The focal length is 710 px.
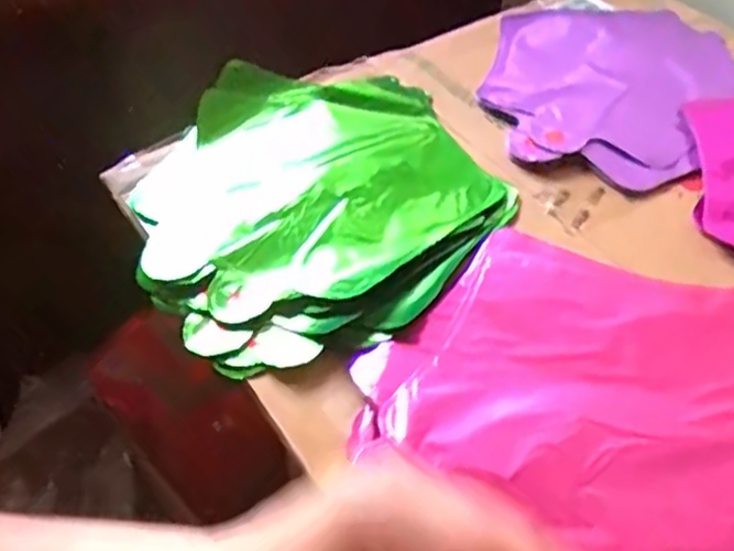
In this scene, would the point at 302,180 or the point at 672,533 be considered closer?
the point at 672,533

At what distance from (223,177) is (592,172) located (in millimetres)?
279

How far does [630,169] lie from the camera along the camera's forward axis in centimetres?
55.1

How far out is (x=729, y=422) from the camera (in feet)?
1.326

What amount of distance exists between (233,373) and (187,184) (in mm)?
171

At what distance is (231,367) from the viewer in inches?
16.63

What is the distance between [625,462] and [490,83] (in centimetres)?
37.1

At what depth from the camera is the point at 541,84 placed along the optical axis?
0.634 metres

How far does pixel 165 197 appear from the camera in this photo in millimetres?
522

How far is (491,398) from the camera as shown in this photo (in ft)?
1.334

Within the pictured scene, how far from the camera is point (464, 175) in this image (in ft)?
1.763

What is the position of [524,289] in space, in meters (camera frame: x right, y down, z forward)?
(0.101, 0.009, 0.462)

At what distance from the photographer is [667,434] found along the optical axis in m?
0.397

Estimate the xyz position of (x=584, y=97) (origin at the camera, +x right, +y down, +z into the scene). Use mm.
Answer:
(185, -151, 613)

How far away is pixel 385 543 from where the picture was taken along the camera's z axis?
0.557 feet

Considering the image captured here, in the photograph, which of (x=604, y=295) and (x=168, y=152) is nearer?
(x=604, y=295)

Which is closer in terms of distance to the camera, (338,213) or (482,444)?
(482,444)

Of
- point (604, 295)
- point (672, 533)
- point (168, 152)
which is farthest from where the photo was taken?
point (168, 152)

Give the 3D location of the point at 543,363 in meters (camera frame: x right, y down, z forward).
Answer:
(0.105, 0.052, 0.427)

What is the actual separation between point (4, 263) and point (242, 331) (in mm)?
192

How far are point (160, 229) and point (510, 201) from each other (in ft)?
0.833

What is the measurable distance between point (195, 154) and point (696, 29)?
49.6 centimetres

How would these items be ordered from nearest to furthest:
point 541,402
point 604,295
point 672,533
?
point 672,533 < point 541,402 < point 604,295
